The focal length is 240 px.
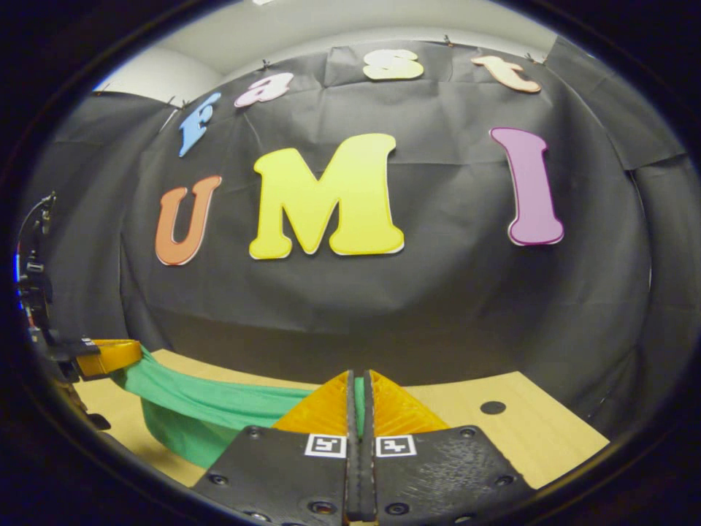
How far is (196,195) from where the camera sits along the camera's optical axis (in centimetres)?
57.3

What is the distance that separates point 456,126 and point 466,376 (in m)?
0.691

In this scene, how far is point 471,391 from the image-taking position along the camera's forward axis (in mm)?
403

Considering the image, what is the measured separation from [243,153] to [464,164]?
0.592 meters

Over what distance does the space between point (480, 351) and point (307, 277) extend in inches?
16.78

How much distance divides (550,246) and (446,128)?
38.7 centimetres

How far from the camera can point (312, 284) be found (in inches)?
18.63

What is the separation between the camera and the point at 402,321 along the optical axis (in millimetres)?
437

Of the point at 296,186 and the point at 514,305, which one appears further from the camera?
the point at 296,186

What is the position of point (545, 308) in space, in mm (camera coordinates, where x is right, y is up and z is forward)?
(433, -112, 375)

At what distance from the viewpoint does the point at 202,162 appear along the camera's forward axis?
593mm

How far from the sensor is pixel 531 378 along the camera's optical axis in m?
0.386

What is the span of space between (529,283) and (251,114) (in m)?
0.968

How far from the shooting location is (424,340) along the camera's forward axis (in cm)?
43.9

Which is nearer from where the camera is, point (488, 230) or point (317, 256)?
point (488, 230)

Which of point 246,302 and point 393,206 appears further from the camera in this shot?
point 246,302

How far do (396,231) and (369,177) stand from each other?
0.490 feet

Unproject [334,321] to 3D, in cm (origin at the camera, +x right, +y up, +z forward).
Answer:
(-3.4, -13.5, 46.0)

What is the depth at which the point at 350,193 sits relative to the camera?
1.556 ft

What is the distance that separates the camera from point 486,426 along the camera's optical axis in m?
0.266

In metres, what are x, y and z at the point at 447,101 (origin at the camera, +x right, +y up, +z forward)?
(0.251, 0.503, 0.443)
